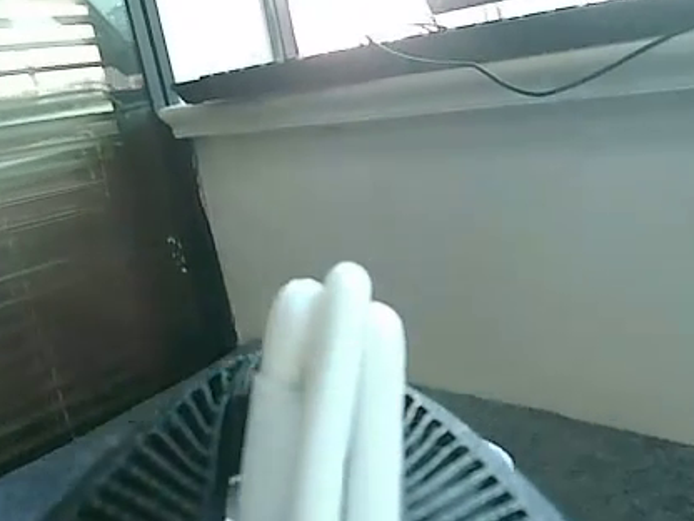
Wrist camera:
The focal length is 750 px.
How far is pixel (509, 182) from me, looking through this camera?
A: 20.5 in B: 9.5 in C: 44.2 in
A
Is pixel (52, 102) more remote from the camera than pixel (524, 94)?
A: Yes B: No
A
is pixel (209, 176) further away than 60 in from cam
A: No B: Yes
A
which one closer to camera, pixel (294, 222) or pixel (444, 84)?
A: pixel (294, 222) B: pixel (444, 84)
B
How much distance lies between pixel (444, 84) and pixel (294, 222), point to point?
A: 15.4 in B: 9.2 in C: 25.9 in
B
Give me the range from the camera to pixel (512, 134).
A: 31.6 in B: 12.5 in C: 50.0 in D: 19.9 in
D
